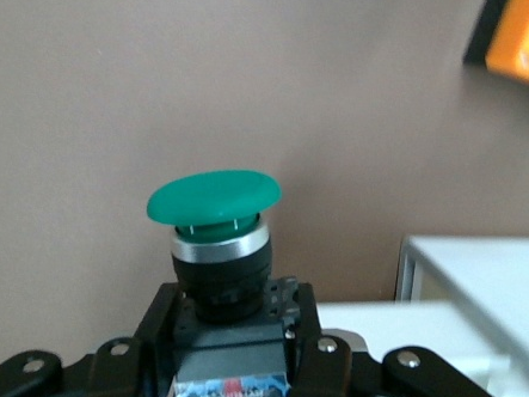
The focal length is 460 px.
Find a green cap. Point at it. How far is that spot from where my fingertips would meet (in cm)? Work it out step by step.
Where the fingertips would meet: at (235, 306), depth: about 16.4 cm
Green cap: at (213, 207), depth: about 12.2 cm
Forward = object depth - fingertip depth = 12.2 - 16.4 = -4.2 cm
Right of the fingertips: about -0.3 cm
Down from the fingertips: about -4.1 cm
Distance = sqrt(forward^2 + right^2 + down^2) = sqrt((-4.2)^2 + (-0.3)^2 + (-4.1)^2) = 5.9 cm
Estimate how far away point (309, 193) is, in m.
0.34
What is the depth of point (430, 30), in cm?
32.5
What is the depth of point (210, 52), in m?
0.31
